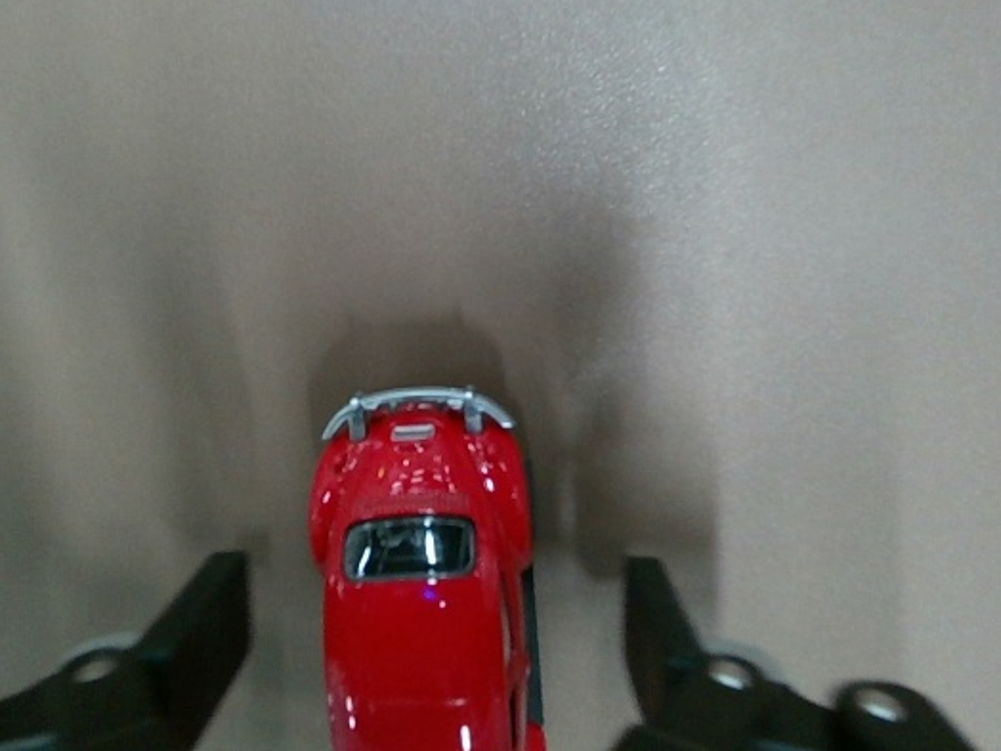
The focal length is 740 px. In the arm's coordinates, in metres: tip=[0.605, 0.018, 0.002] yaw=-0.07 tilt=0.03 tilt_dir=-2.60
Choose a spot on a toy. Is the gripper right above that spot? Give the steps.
Toy: at (421, 532)
Spot straight below the gripper: (443, 583)
Offset right in the image ≈ -0.001 m
Offset up in the image ≈ 0.026 m
Image right, in the arm's axes = (cos(yaw), sin(yaw)) = (cos(-0.07), sin(-0.07)) = (0.998, -0.070)
Image up, in the arm's axes = (-sin(yaw), cos(yaw)) = (0.070, 0.998)
Move = offset right · image right + offset up · image up = -0.001 · (0.998, -0.070) + 0.026 · (0.070, 0.998) = (0.001, 0.026) m
New position = tip + move = (0.605, 0.018) + (0.001, 0.026) = (0.606, 0.044) m
Distance to move = √(0.001² + 0.026²) = 0.026 m
Lined up (within 0.02 m)? 0.026 ≥ 0.02, so no
